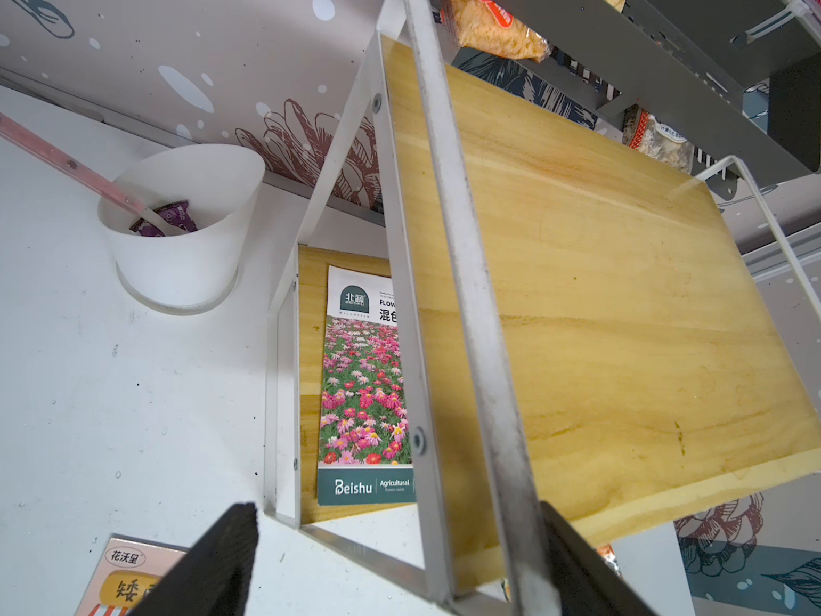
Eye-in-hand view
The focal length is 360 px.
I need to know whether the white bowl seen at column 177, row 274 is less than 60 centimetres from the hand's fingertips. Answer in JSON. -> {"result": true}
